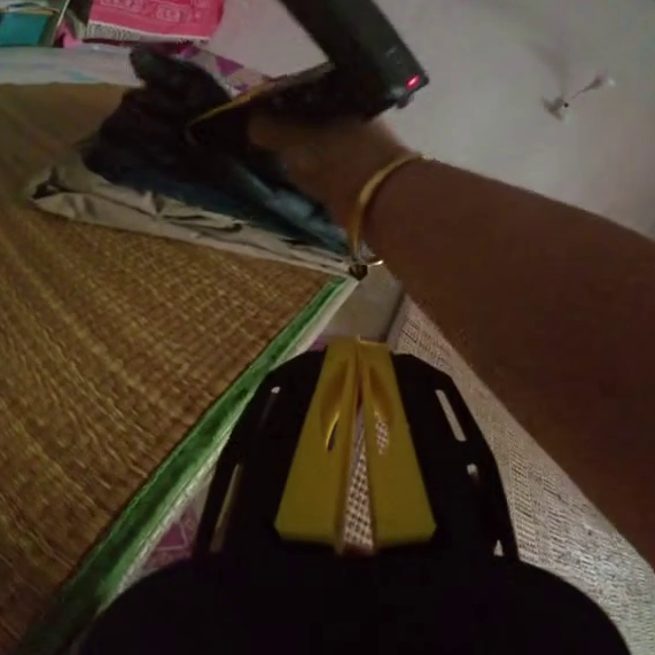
Prompt: Roughly how far is the spot at x=281, y=227 from the spot at x=279, y=272 in the actual scene? Measure in centimeters. No need to be exact. Just the number.
Response: 7

Prompt: How long would a straight line from the spot at x=107, y=490 to the spot at x=164, y=156 be? Measure in centimeters. No need to be exact. Just the number.
Response: 35

Prompt: Quick check: how far is the spot at x=400, y=326 from the spot at x=353, y=321? Measure in centimeters. No need to be exact. Just the number.
Response: 8

Prompt: Find the depth of the spot at x=107, y=490. Measure in centimeters. No need to be exact. Just the number.
Response: 15

Prompt: Find the depth of the spot at x=165, y=486. Measure in centimeters. No need to be exact. Just the number.
Response: 18

